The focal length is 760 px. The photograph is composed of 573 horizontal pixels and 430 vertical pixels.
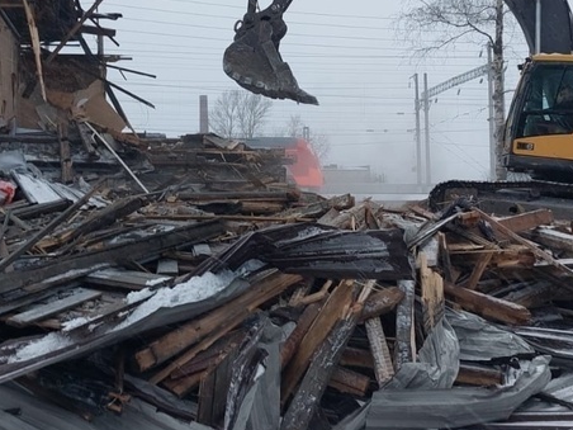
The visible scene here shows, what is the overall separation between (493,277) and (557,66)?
15.4 feet

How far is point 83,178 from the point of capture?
11.9 metres

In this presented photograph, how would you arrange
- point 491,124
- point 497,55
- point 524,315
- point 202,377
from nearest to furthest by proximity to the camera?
point 202,377 < point 524,315 < point 497,55 < point 491,124

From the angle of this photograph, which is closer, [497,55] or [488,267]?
[488,267]

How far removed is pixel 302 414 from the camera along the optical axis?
4.42m

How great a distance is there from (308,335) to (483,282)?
1982 millimetres

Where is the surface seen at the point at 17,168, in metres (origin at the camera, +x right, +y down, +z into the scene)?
(-3.48, -0.62, 10.22)

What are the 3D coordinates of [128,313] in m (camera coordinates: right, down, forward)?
(-0.90, 0.56, 4.51)

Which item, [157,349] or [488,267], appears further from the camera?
[488,267]

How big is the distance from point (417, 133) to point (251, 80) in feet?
130

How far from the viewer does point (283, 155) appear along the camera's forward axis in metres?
14.6

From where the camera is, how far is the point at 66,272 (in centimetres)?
518

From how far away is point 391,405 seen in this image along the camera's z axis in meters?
4.44

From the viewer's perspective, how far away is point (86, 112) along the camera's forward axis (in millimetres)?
15641

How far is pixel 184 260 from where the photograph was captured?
18.9 feet

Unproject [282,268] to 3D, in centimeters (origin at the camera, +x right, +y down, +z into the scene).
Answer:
(-3, 35, 504)

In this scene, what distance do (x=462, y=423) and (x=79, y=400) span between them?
2208 millimetres

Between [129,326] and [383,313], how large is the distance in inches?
66.0

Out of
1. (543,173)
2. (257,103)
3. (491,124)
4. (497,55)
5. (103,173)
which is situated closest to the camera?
(543,173)

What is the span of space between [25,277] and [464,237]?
11.6 feet

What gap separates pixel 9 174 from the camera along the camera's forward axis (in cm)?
960

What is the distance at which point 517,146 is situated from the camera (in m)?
10.1

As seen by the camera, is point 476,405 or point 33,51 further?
point 33,51
